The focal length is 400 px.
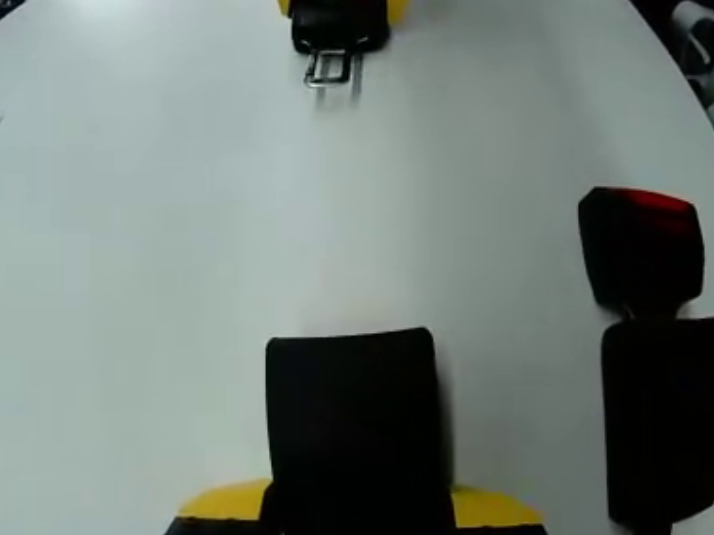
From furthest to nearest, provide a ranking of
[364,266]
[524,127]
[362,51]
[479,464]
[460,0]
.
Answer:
[460,0] > [362,51] > [524,127] > [364,266] > [479,464]

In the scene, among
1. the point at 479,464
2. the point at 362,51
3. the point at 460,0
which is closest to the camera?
the point at 479,464

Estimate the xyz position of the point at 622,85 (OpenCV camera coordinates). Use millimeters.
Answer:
(167, -118, 193)

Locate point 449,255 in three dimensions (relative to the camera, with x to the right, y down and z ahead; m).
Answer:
(0.037, -0.005, 0.158)

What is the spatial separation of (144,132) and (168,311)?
118 mm

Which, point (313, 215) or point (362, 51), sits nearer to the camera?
point (313, 215)

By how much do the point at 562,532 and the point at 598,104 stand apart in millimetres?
218

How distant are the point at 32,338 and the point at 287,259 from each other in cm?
15.2

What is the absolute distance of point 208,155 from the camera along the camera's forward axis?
190 mm

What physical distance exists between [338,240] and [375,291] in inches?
1.07

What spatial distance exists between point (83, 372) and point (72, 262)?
6.2 cm

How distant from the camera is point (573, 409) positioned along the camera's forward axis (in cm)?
13.1

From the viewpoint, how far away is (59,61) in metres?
0.270

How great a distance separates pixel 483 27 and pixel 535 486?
10.10 inches

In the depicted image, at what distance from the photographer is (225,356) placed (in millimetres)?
150

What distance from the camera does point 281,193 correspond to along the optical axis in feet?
0.579

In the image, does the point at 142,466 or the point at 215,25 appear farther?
the point at 215,25

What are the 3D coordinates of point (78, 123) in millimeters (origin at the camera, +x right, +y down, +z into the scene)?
(-197, -107, 221)

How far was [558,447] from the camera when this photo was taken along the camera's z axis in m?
0.126

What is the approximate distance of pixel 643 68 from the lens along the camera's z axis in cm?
20.1

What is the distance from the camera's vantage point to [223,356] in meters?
0.150

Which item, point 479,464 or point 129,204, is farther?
point 129,204

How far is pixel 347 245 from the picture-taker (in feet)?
0.537
